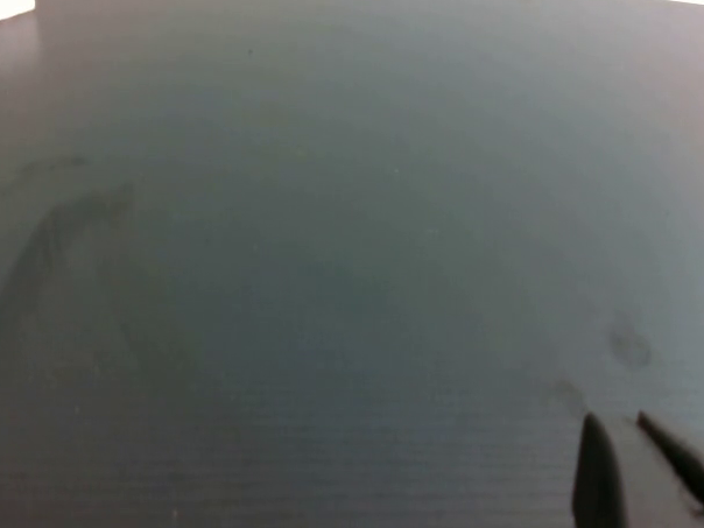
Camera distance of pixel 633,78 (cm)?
38.8 cm.
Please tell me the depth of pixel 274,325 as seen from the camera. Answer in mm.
212 mm.
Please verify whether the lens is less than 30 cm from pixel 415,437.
Yes.
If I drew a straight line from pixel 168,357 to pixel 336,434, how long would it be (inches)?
2.0 in.
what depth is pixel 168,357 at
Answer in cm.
19.7 cm.
